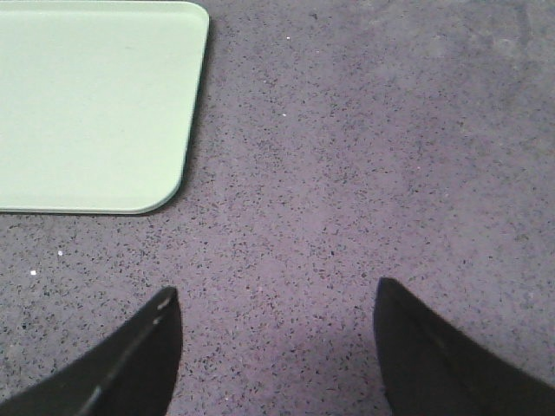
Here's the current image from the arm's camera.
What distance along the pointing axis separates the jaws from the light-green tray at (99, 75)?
Around 33.2 cm to go.

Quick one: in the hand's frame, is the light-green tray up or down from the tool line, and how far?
Moving 3.6 cm up aligns it.

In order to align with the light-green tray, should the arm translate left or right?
Left, that's it.

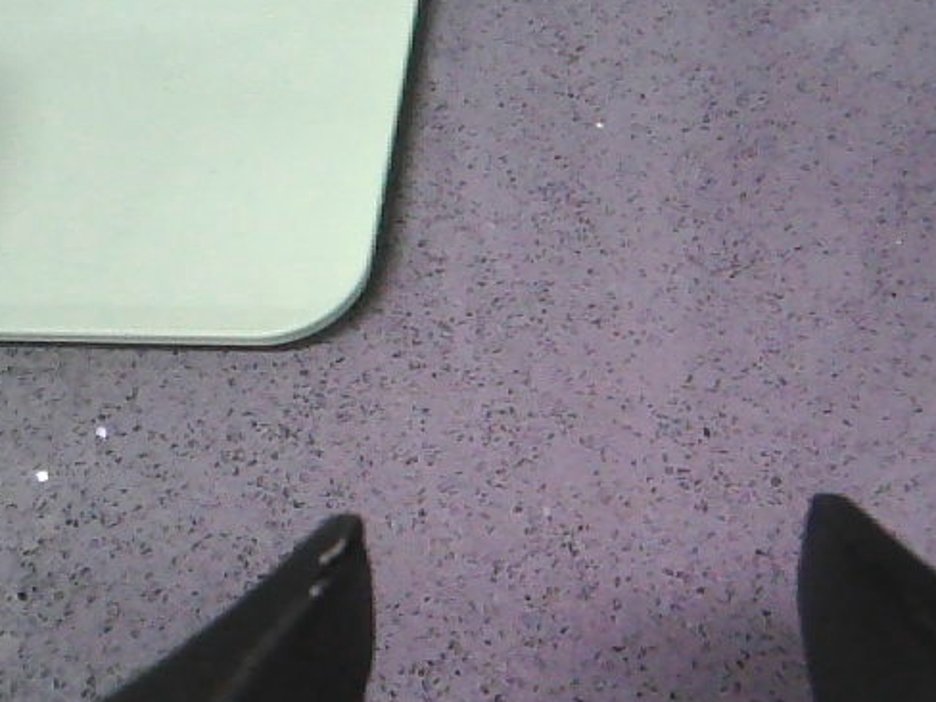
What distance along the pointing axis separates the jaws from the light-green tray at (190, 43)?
Around 32.9 cm to go.

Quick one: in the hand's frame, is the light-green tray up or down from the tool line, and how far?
Moving 3.7 cm up aligns it.

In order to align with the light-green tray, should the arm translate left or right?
Left, that's it.

